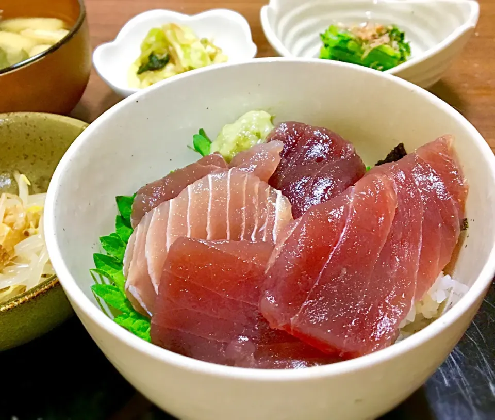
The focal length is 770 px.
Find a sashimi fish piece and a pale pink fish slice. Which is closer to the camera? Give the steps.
Sashimi fish piece: at (366, 254), depth ≈ 21.9 cm
Pale pink fish slice: at (205, 222), depth ≈ 24.2 cm
Compare the depths: 21.9 < 24.2
Closer to the camera: sashimi fish piece
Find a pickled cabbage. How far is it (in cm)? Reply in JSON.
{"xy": [171, 55], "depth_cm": 39.1}
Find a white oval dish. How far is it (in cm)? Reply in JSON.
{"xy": [142, 22], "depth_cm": 41.8}
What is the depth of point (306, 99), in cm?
28.4
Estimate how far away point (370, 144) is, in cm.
28.6
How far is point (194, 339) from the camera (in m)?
0.220
